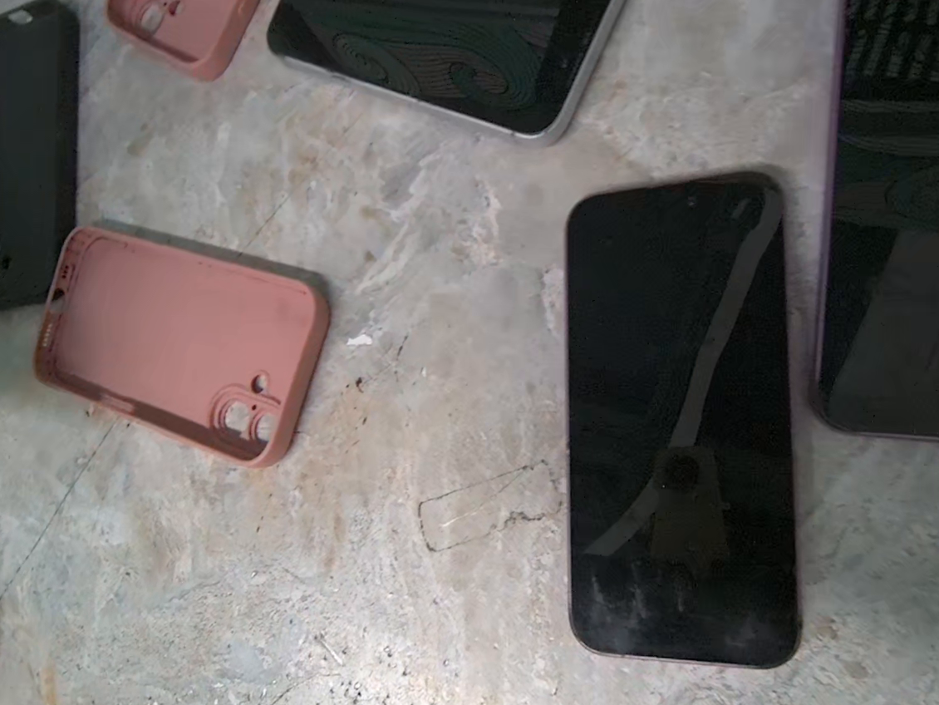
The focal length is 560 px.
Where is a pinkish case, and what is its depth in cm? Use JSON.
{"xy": [178, 336], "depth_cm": 25.5}
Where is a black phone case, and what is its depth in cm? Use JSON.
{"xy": [12, 177], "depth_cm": 29.2}
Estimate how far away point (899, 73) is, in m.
0.17
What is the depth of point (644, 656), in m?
0.18
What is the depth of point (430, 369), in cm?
21.9
